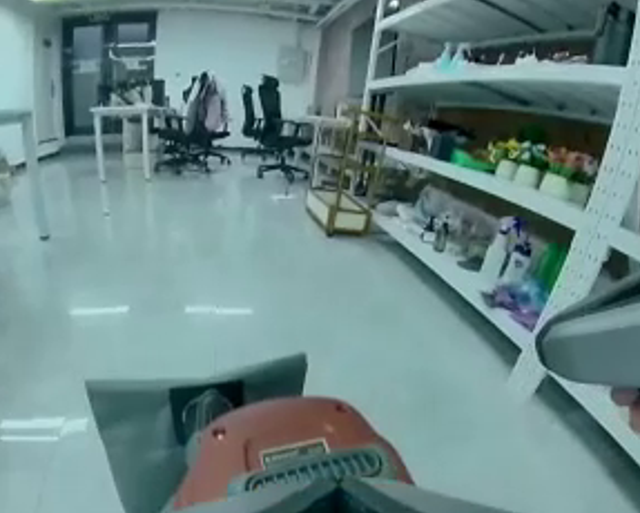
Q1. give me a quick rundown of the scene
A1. It's an office or workshop room with a shiny pale floor, with desks and dark office chairs toward the back. White metal shelving on the right holds potted flowers, bottles and assorted items, with a gold-framed stand near its far end. A reddish device with a vented top sits in the foreground.

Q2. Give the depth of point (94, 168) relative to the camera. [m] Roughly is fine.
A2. 4.0 metres

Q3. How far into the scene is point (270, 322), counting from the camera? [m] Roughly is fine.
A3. 1.2 metres

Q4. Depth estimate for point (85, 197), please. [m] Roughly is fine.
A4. 2.7 metres

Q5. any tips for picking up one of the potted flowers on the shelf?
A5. Grip it by the pale pot rather than the blooms, and keep it upright while lifting it clear of its neighbors.

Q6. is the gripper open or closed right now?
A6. I can't tell for sure, since the jaws aren't clearly visible in this view.

